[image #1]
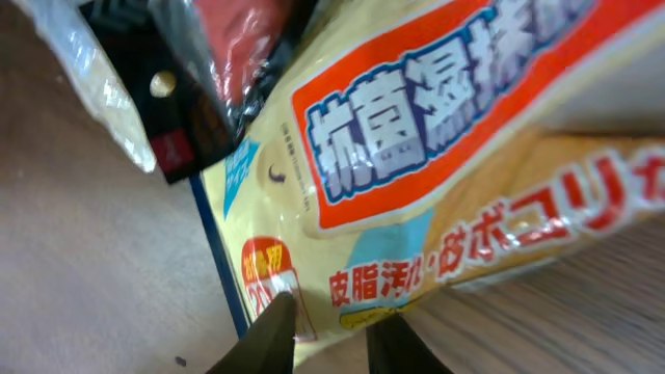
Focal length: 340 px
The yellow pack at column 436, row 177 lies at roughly 8.4 cm from the camera.
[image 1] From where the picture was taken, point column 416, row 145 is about 8.5 cm away.
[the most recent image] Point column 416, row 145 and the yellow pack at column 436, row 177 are 0.9 cm apart.
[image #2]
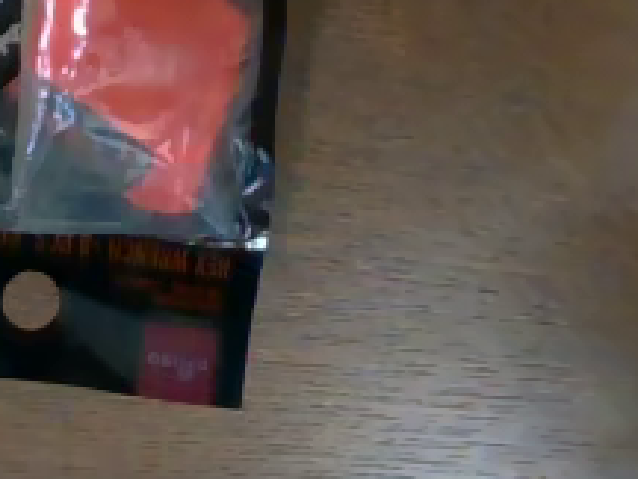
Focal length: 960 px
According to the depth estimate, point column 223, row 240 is 16.7 cm from the camera.
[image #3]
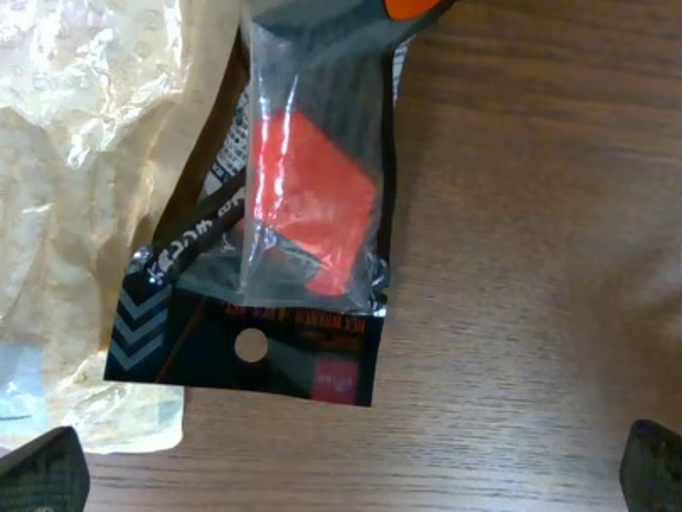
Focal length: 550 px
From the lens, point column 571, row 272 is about 16.9 cm away.
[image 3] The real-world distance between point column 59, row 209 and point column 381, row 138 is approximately 8.4 cm.
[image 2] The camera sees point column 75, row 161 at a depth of 13.6 cm.
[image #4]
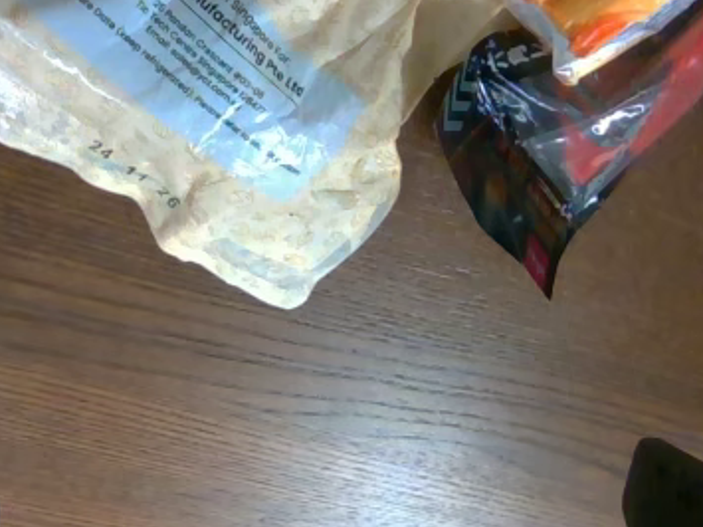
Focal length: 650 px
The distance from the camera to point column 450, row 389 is 22.8 cm.
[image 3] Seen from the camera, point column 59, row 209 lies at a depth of 14.3 cm.
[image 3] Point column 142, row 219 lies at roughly 15.0 cm from the camera.
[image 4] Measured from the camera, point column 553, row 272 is 20.3 cm away.
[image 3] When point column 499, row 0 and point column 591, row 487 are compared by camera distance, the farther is point column 591, row 487.
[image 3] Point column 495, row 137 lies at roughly 15.1 cm from the camera.
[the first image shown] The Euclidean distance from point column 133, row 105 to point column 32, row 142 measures 18.3 cm.
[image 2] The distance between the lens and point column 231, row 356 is 17.4 cm.
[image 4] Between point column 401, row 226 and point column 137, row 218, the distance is 7.9 cm.
